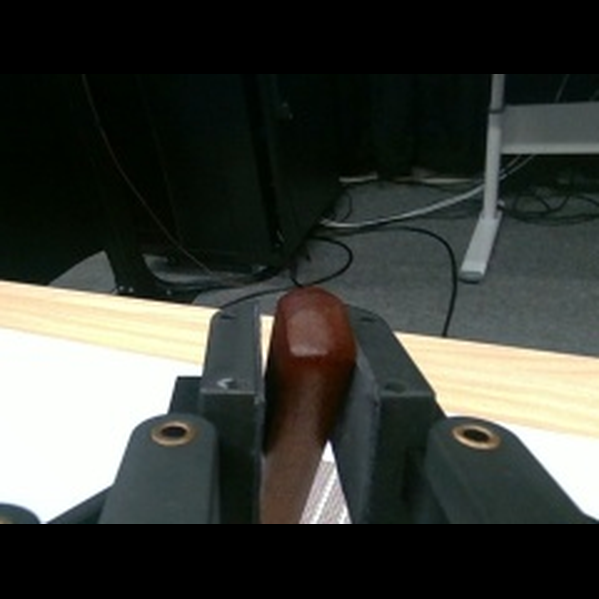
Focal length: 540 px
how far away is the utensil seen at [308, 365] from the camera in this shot 8.4 cm
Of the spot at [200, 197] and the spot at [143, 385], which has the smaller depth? the spot at [143, 385]
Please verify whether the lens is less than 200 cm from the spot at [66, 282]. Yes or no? yes
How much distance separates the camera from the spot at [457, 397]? 36.2 cm
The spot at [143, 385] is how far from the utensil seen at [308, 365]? 31.9 cm
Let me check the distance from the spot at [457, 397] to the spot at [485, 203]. 162.4 cm
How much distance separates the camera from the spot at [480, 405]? 35.4 cm
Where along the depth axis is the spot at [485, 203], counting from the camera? 186.0 cm
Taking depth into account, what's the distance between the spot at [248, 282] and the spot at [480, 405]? 143.1 cm
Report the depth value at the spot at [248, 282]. 175.2 cm
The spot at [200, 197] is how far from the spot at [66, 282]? 50.2 cm
